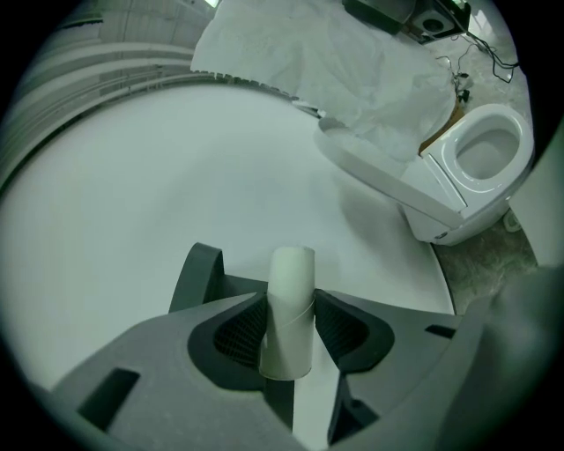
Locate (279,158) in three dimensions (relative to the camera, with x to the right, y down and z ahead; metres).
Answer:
(-0.013, -0.202, 0.372)

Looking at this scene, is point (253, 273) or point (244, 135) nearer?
point (253, 273)

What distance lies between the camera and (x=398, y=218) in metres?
0.457

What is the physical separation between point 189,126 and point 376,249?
2.396 feet

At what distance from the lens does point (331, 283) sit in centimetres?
21.5

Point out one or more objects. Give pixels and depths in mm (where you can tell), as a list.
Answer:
- toilet (441, 197)
- bare core (290, 303): 91 mm

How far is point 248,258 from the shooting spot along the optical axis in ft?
0.626

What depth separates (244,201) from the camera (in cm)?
24.8

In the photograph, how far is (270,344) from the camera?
0.088 m

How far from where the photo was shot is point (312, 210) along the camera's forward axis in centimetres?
29.8

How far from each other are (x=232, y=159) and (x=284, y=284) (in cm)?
33.0

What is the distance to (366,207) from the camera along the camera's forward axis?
0.399 meters

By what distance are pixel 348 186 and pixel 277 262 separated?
432 millimetres

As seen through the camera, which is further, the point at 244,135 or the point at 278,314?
the point at 244,135

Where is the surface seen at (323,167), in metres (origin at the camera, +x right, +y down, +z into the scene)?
(0.138, -0.202, 0.434)

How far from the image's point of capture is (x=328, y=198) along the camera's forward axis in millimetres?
343

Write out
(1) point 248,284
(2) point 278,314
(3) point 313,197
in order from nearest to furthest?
(2) point 278,314
(1) point 248,284
(3) point 313,197

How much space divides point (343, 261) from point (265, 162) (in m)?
0.311
